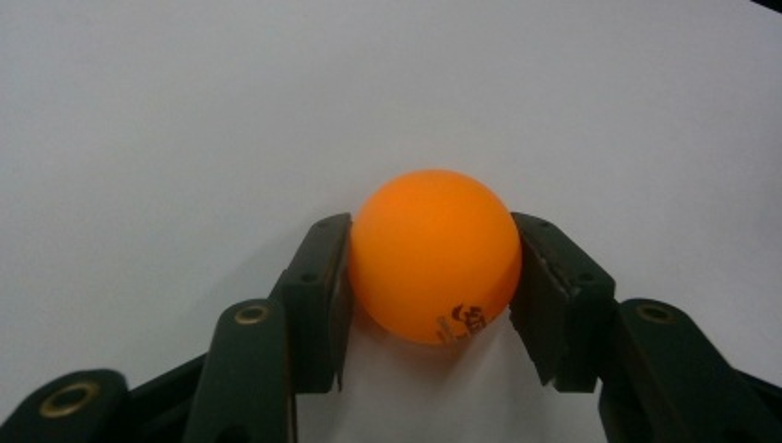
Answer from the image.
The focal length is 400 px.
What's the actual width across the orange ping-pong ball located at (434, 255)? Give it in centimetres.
Around 3.3 centimetres across.
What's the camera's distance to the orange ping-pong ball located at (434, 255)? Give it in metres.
0.067 metres from the camera.
